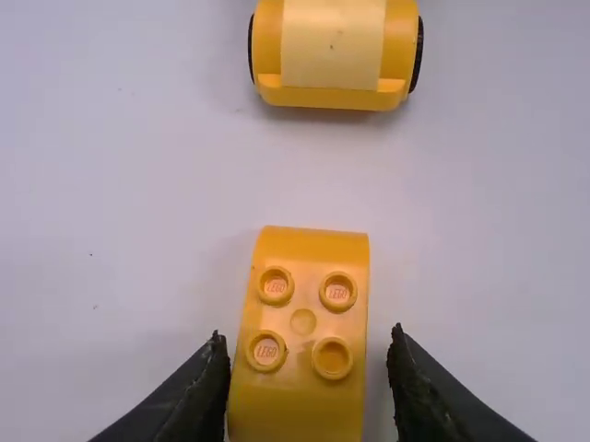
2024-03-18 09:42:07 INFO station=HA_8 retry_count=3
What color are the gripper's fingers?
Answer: Black
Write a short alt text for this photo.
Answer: A gripper's two fingers sit on either side of a studded toy block, with another rounded piece lying further away on a pale surface.
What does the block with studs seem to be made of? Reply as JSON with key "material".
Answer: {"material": "plastic"}
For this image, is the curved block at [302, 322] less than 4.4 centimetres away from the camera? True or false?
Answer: false
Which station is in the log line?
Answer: HA_8
